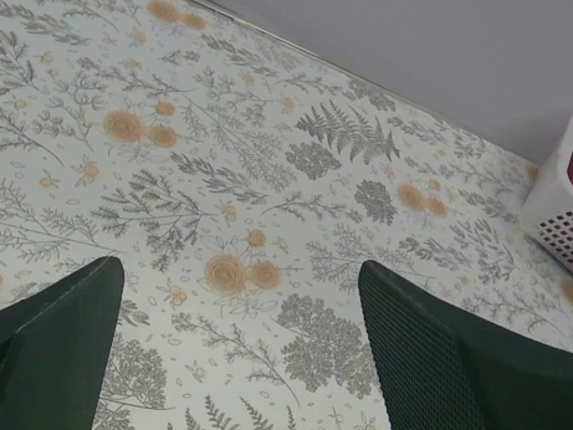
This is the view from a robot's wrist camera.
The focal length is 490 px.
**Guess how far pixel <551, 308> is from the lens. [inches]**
25.2 inches

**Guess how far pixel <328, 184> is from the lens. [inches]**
22.4 inches

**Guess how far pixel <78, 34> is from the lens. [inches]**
20.1 inches

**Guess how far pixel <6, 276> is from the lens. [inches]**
13.9 inches

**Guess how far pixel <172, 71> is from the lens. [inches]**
21.5 inches

